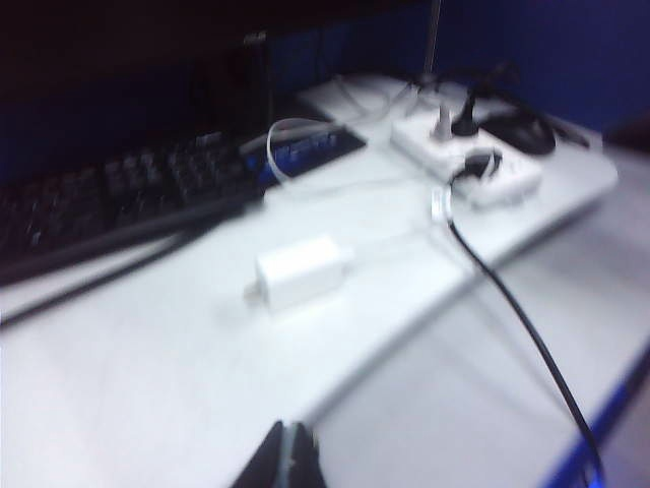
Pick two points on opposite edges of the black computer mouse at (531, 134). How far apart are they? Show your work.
Actual size ≈ 8.6 cm
Edge pixels: (495, 115), (554, 147)
Apparent size = √((554 - 495)² + (147 - 115)²) = 67 px
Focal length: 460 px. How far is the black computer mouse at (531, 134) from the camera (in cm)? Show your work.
Distance = focal length × actual size / apparent size = 460 × 8.6 / 67 = 59.0 cm
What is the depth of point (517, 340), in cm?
43.9
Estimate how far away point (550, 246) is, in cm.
54.0
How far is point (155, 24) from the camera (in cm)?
44.5
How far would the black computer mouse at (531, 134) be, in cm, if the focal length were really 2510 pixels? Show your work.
Distance = focal length × actual size / apparent size = 2510 × 8.6 / 67 = 322.2 cm
